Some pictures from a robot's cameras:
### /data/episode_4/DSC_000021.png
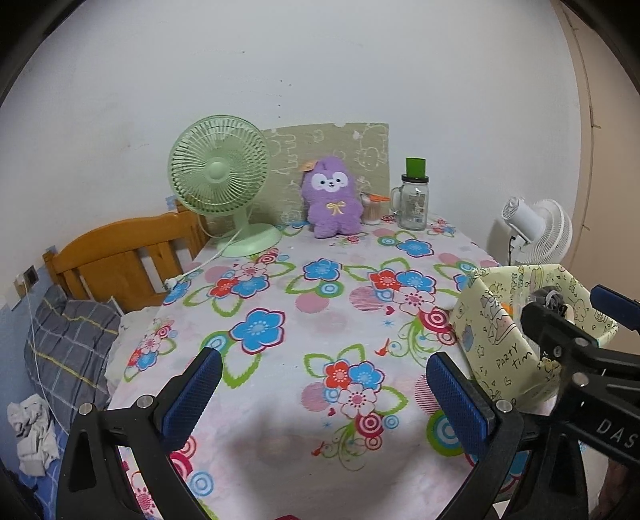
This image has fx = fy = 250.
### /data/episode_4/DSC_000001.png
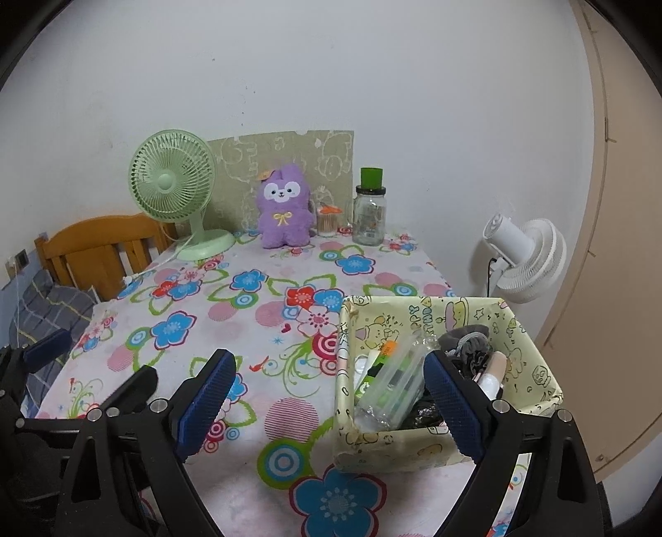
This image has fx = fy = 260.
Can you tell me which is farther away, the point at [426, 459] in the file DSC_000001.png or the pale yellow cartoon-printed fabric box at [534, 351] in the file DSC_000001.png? pale yellow cartoon-printed fabric box at [534, 351] in the file DSC_000001.png
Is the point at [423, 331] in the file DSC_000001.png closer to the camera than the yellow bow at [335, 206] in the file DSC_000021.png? yes
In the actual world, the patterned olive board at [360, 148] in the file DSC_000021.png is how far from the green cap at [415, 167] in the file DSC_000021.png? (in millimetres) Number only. 179
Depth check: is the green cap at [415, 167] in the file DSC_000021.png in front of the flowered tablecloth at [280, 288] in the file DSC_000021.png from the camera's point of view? no
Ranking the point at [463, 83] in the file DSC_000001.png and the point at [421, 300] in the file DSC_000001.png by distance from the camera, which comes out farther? point at [463, 83] in the file DSC_000001.png
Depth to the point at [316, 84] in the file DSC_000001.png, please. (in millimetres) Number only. 525
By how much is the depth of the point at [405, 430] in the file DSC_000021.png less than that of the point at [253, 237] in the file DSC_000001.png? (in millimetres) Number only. 482
